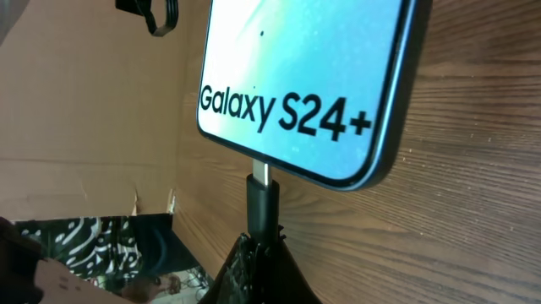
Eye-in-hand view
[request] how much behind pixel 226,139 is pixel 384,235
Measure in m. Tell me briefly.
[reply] The difference in camera distance, pixel 384,235 minus pixel 226,139, is 0.207 m.
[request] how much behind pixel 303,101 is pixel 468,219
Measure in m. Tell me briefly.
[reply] The difference in camera distance, pixel 468,219 minus pixel 303,101, is 0.169 m.
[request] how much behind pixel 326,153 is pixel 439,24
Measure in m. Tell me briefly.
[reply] The difference in camera distance, pixel 439,24 minus pixel 326,153, is 0.202 m.
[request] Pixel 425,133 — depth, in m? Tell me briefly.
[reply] Pixel 425,133 lies at roughly 0.263 m from the camera.
